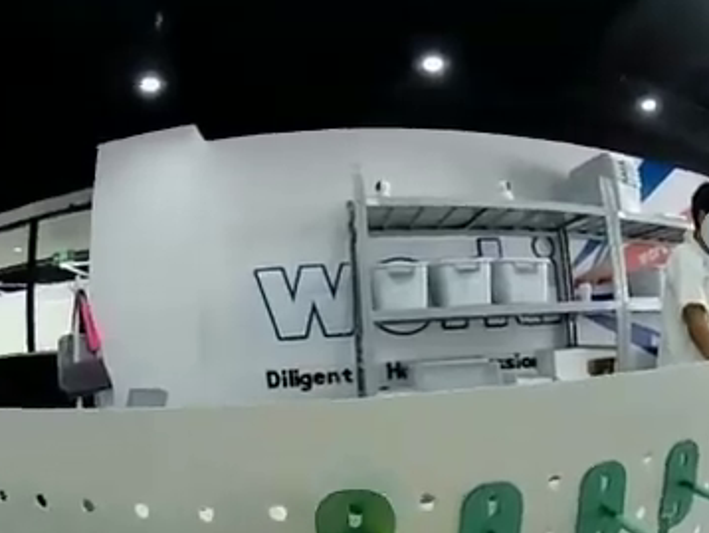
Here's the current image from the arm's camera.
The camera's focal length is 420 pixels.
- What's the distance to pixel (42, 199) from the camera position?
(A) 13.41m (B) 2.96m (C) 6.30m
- (B)
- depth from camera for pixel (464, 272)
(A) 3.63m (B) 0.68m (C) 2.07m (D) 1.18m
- (C)
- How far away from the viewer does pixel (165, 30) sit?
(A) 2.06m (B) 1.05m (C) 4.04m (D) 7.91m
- (A)
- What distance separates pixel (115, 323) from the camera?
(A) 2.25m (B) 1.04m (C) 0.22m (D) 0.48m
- (A)
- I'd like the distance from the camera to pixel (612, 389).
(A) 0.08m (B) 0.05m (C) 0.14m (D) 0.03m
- (C)
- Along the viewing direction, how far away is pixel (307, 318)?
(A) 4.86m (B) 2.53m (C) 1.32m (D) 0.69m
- (B)
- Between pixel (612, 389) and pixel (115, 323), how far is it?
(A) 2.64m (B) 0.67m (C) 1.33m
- (A)
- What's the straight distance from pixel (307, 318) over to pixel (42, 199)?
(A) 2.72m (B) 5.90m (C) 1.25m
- (A)
